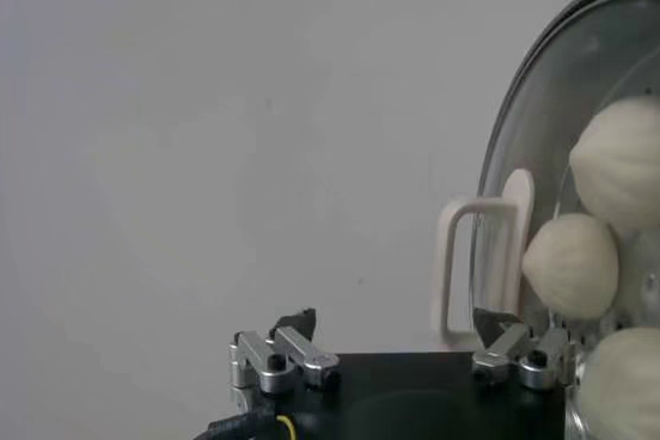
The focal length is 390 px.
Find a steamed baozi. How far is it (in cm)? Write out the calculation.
Position in the image: (637, 150)
Opposite edges: (636, 97), (636, 227)
Span in pixels = 227 - 97 = 130 px
Real span: about 7.4 cm
Depth = focal length * real span / span in pixels = 390 * 7.4 / 130 = 22.2 cm
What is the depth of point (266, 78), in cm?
50.6
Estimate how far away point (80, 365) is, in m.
0.520
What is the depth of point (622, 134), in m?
0.212
